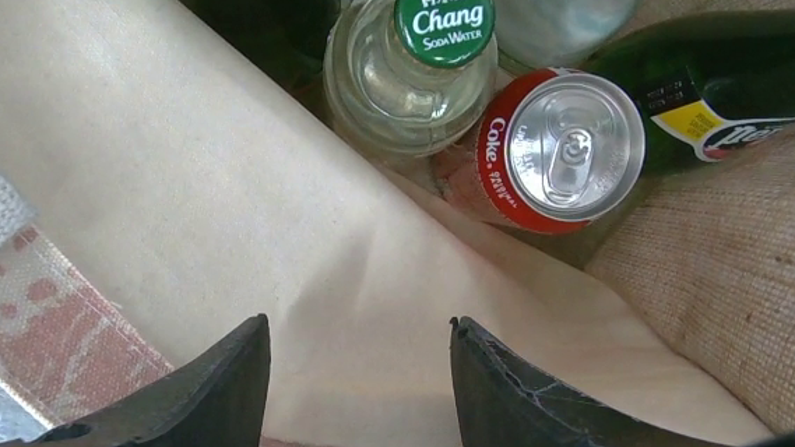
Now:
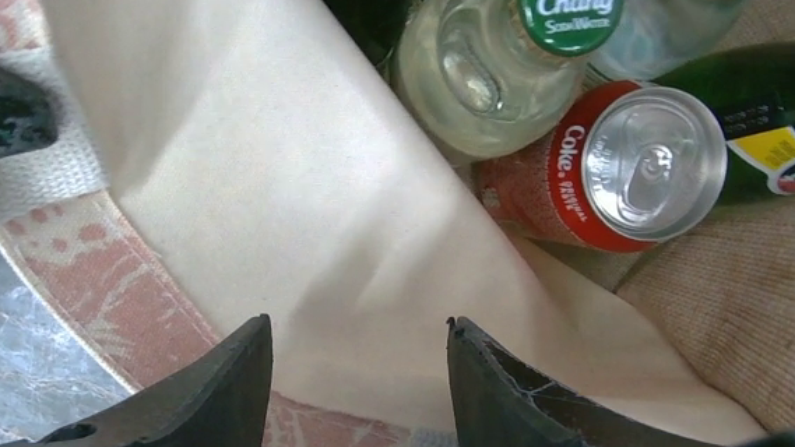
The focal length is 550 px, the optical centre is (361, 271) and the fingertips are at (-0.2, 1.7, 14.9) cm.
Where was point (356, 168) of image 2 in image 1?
[288, 184]
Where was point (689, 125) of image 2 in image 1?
[606, 106]
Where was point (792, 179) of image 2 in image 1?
[716, 147]
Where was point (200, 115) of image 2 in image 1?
[125, 154]
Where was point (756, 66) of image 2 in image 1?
[663, 45]
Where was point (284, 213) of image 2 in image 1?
[231, 240]
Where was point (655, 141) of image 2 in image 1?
[574, 126]
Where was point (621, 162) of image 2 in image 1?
[543, 148]
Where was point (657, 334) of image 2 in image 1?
[624, 306]
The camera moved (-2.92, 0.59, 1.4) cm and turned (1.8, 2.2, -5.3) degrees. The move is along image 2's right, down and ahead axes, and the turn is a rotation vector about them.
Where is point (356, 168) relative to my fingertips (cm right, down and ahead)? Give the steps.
Match in image 1: (288, 184)
Lens distortion: small
With the camera's turn undone = (288, 184) rotated by (-1.8, -2.2, 5.3) degrees = (274, 194)
Shift in x = 274 − 356 = -82 px
Pixels from centre = 274 − 361 = -87 px
Depth = (focal length × move right − pixels from centre × move ahead) / shift = (550 × (-2.92) − (-87) × 1.4) / (-82) = (-1606 − (-121.8)) / (-82) = -1484.2 / (-82) = 18.1 cm
Right of the camera = (x − centre x) × depth / focal length = (356 − 361) × 18.1 / 550 = -0.2 cm
Down from the camera = (y − centre y) × depth / focal length = (168 − 271) × 18.1 / 550 = -3.4 cm
From the fingertips = (right, down, depth) − fingertips = (-0.2, -3.4, 18.1) − (-0.2, 1.7, 14.9) = (0.0, -5.1, 3.2) cm
Would the fingertips close on that exact spot? no
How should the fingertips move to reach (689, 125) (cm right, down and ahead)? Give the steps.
Match in image 1: (606, 106)
Lens distortion: small
With the camera's turn undone = (606, 106) rotated by (-1.8, -2.2, 5.3) degrees = (592, 149)
Shift in x = 592 − 689 = -97 px
Pixels from centre = 592 − 361 = 231 px
Depth = (focal length × move right − pixels from centre × move ahead) / shift = (550 × (-2.92) − 231 × 1.4) / (-97) = (-1606 − 323.4) / (-97) = -1929.4 / (-97) = 19.9 cm
Right of the camera ≈ 12.1 cm
Down from the camera ≈ -5.4 cm
From the fingertips = (right, down, depth) − fingertips = (12.1, -5.4, 19.9) − (-0.2, 1.7, 14.9) = (12.3, -7.1, 5.0) cm
Would the fingertips close on that exact spot? no
